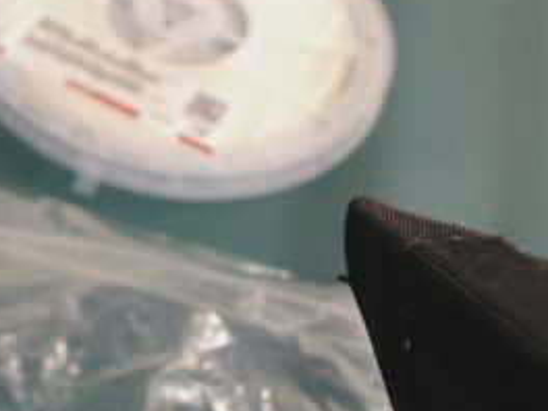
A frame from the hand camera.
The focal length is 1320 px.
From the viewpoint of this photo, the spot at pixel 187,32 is 20.8 inches away.
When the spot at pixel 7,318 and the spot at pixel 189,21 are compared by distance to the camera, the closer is the spot at pixel 7,318.
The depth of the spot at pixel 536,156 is 21.1 inches.
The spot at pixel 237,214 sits 19.0 inches from the camera.
